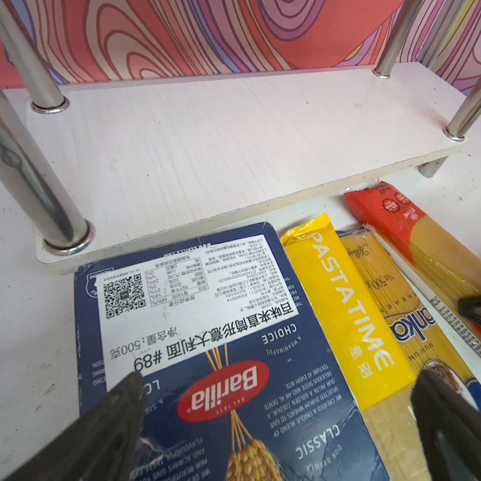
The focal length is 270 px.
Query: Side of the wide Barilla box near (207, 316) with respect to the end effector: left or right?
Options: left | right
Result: left
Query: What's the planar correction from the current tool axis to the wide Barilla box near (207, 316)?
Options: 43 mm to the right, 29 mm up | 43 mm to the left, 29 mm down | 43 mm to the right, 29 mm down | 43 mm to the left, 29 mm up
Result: 43 mm to the left, 29 mm down
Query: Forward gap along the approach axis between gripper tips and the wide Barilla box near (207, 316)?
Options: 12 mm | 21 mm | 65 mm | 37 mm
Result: 65 mm
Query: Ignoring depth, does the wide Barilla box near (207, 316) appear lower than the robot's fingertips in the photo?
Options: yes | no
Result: no
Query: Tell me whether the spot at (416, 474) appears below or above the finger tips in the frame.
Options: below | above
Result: below
